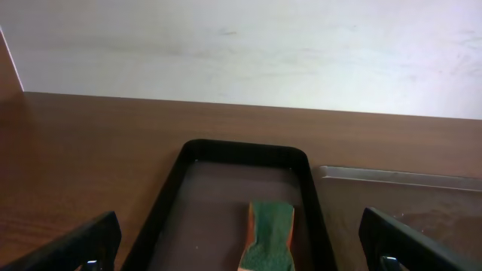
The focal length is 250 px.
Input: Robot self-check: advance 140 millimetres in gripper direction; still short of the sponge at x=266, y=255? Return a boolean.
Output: false
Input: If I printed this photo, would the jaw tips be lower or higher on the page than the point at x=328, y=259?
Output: higher
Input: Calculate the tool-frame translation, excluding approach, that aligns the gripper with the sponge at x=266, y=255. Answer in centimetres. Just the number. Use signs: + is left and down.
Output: [-2.5, 13.7]
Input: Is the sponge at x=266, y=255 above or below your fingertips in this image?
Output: below
